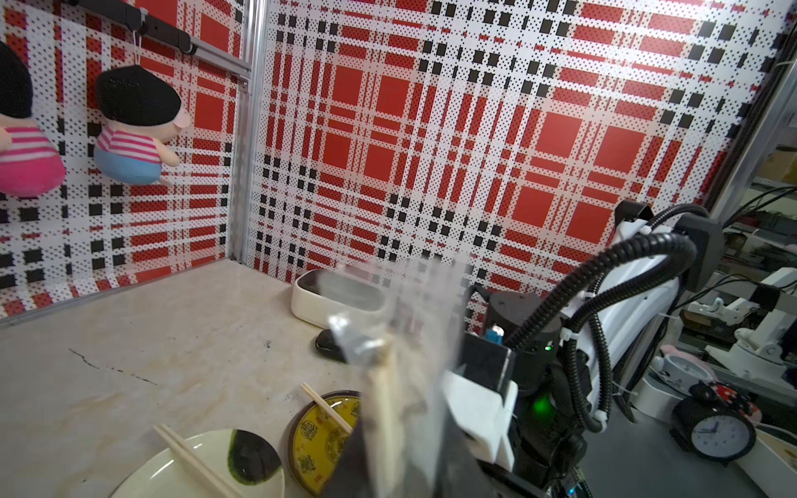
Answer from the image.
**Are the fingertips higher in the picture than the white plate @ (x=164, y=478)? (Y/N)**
Y

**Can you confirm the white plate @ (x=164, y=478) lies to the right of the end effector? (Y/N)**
N

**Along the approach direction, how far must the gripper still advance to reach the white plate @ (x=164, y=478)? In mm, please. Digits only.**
91

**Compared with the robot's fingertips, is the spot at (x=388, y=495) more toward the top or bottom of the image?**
bottom

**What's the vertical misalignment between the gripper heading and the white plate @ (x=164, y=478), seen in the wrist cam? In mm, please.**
236 down

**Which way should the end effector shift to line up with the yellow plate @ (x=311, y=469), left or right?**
left

